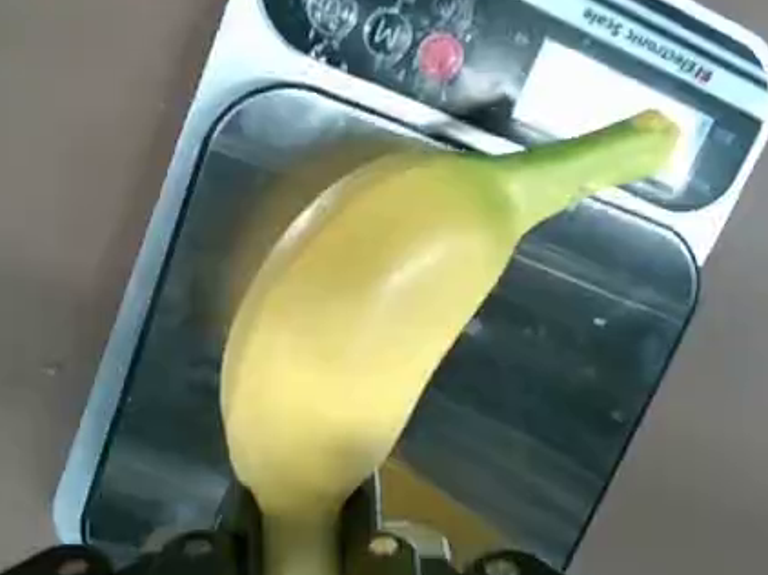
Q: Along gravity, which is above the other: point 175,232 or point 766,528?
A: point 175,232
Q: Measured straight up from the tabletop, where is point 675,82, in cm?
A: 1.7
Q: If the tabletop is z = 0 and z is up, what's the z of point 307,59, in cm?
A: 2.0
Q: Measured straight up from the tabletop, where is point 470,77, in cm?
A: 1.9
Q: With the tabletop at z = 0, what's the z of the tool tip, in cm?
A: 6.0
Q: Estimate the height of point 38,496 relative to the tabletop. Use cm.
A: 0.0
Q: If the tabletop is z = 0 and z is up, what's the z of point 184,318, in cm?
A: 2.3
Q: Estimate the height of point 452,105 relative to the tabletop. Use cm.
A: 2.0
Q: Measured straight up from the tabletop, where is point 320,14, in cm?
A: 1.9
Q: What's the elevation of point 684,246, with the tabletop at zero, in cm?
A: 2.2
